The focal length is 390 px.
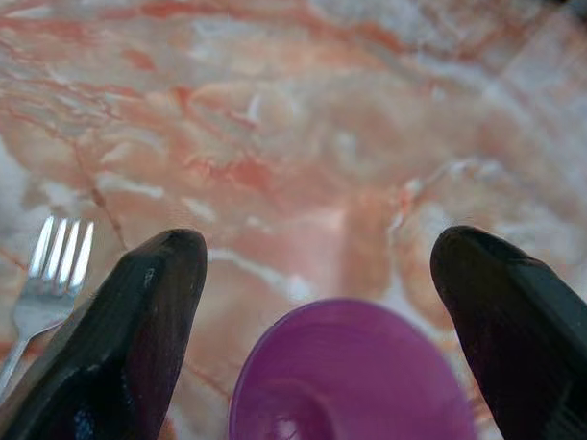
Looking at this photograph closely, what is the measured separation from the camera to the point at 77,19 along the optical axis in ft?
0.96

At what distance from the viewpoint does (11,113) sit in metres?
0.23

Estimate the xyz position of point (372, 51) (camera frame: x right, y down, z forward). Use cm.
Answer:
(8.0, -17.2, 39.9)

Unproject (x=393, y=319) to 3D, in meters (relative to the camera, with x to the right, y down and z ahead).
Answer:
(0.033, 0.033, 0.129)

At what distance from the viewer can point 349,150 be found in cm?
29.9

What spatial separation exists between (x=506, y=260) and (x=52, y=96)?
0.27 meters

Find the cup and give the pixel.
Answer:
[352,380]

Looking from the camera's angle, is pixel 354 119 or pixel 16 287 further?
pixel 354 119

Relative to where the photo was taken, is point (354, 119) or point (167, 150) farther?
point (354, 119)

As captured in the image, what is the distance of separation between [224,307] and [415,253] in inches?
5.18

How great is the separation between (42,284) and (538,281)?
0.19 metres

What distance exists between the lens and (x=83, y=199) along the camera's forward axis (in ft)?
0.69

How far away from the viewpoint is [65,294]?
0.18m

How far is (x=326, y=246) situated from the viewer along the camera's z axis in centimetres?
24.0

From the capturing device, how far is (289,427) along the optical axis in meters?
0.18

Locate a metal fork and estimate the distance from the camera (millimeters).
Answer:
(47, 276), 182 millimeters

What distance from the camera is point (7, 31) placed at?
266 mm

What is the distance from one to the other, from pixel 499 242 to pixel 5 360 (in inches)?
7.29

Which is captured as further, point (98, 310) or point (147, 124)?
point (147, 124)
